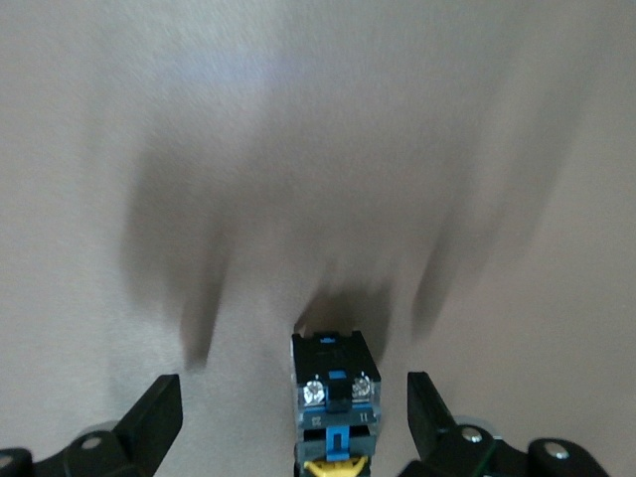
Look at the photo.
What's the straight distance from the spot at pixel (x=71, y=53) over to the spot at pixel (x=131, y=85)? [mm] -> 19
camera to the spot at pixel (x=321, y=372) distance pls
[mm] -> 133
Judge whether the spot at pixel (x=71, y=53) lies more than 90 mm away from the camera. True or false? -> true
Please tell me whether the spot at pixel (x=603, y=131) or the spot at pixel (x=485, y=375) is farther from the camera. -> spot at pixel (x=485, y=375)
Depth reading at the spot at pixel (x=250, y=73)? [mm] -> 126
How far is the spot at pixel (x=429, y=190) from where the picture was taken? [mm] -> 146
